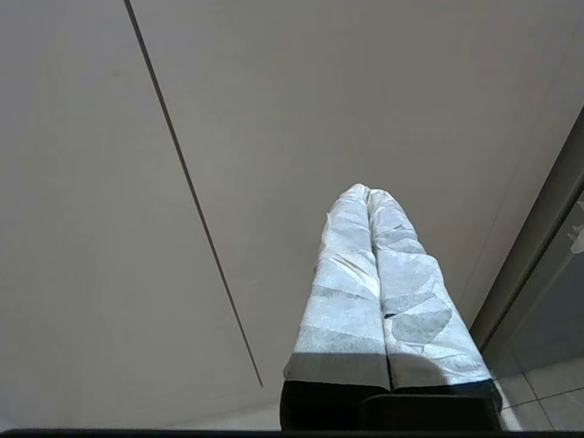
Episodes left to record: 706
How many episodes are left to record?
There are 706 episodes left to record.
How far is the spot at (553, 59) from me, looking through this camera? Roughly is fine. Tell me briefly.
The depth is 18 inches.
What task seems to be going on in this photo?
The gripper is facing a plain, pale panel and holding nothing visible, so the exact task isn't clear.
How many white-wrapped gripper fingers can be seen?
Two fingers.
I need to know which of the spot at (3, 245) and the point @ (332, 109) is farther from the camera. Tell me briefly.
Looks like the spot at (3, 245).
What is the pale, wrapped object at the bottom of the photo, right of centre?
It is a pair of gripper fingers covered in white, wrinkled tape or wrapping.
